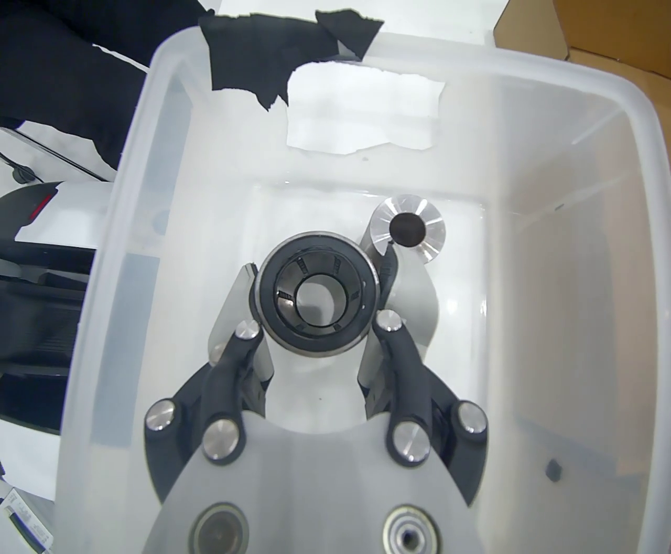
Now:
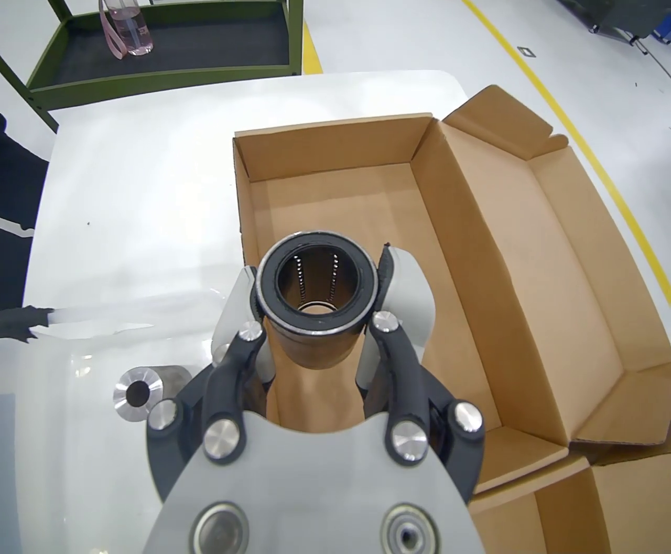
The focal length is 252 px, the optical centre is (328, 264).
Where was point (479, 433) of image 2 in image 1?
on the gripper
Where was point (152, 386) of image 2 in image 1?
[430, 226]
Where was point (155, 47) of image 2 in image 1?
out of view
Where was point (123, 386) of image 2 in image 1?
[386, 217]
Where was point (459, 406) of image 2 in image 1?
on the gripper
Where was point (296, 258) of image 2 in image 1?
moved
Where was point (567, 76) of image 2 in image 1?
out of view
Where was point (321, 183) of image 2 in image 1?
[581, 63]
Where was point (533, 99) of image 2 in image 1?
out of view
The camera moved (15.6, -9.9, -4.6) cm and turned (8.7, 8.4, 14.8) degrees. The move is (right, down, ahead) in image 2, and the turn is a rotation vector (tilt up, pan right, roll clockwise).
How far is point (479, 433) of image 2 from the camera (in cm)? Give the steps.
In image 1: it moves with the camera, so can't triangulate
Depth by eye: about 6.3 cm
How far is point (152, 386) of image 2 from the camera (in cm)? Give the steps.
In image 1: (430, 226)
Lens distortion: small
Corrected for the turn = (430, 226) rotated by (-8.7, -8.4, -14.8) degrees = (381, 246)
Parallax in x = 381 - 152 = 229 px
Pixels from centre = 381 - 328 = 53 px
Depth = (focal length * move right - pixels from centre * move ahead) / parallax = (252 * 15.6 - 53 * (-4.6)) / 229 = (3931.2 - (-243.8)) / 229 = 4175 / 229 = 18.2 cm
